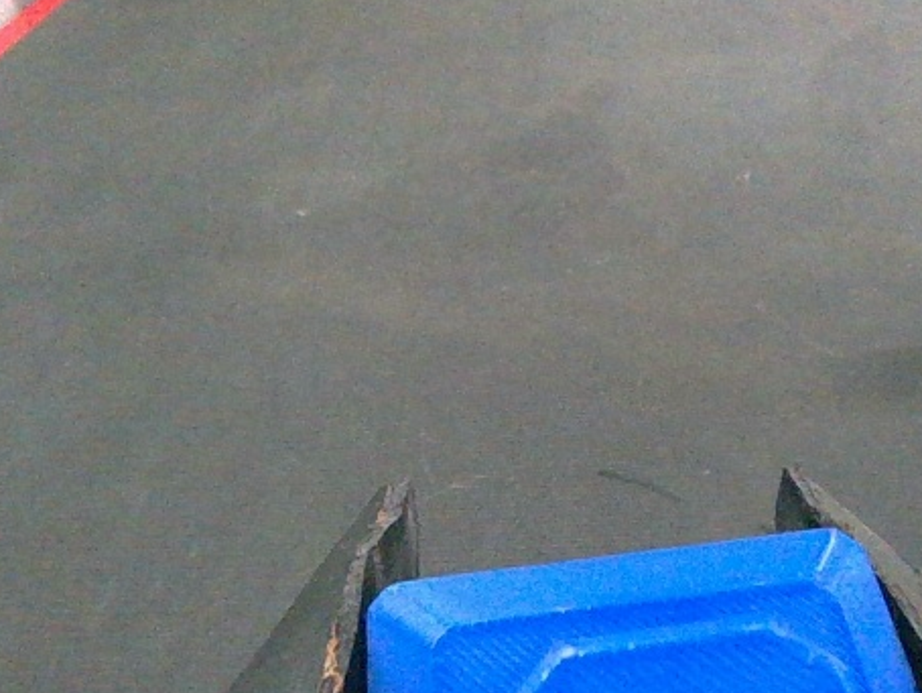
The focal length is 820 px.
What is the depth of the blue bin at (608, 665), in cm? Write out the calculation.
Real span: about 4.5 cm
Opposite edges: (370, 665), (906, 665)
Span in pixels = 906 - 370 = 536 px
Distance = focal length * real span / span in pixels = 820 * 4.5 / 536 = 6.9 cm
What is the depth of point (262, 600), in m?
0.325
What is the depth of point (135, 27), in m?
0.799
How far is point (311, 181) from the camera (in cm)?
56.0
